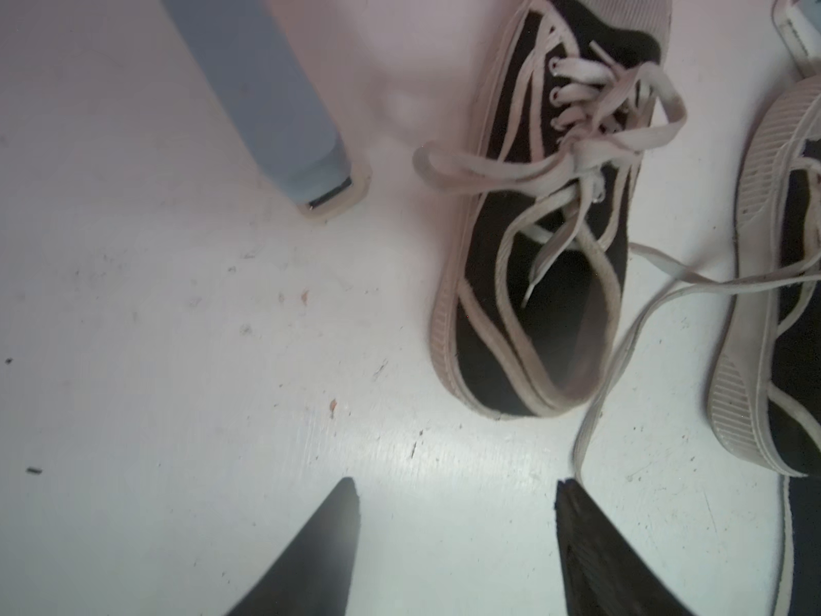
### Along the gripper's own up/down axis, how far is the shoe at x=583, y=75 from the gripper's pointing line?
Up: 10.5 cm.

### Which direction and how far sideways to align the fingertips with the shoe at x=583, y=75?
Right: 6.4 cm.

### How far must the jaws travel forward to reach the level of the shoe at x=583, y=75?
13.4 cm.

